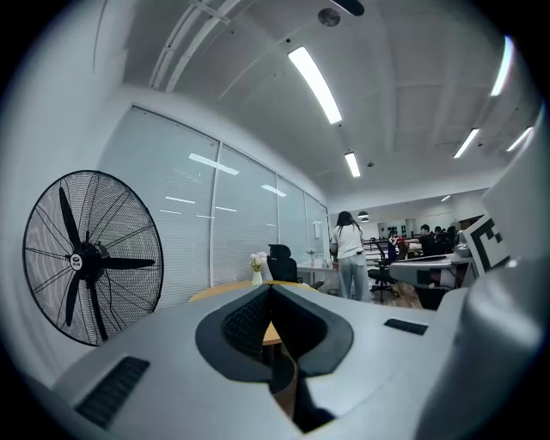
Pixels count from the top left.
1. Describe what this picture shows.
A fisheye view of an office with a large black fan on the left, a glass partition, ceiling lights, a person standing in a white top, and other people in the background, with grey gripper parts in the foreground.
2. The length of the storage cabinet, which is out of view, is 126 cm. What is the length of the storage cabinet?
The storage cabinet is 126 cm long.
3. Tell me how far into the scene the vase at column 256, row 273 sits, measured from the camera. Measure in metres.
0.89
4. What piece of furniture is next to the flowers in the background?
A black office chair is next to the flowers.
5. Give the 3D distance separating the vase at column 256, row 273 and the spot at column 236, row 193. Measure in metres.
1.03
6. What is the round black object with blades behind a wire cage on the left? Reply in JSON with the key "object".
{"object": "fan"}
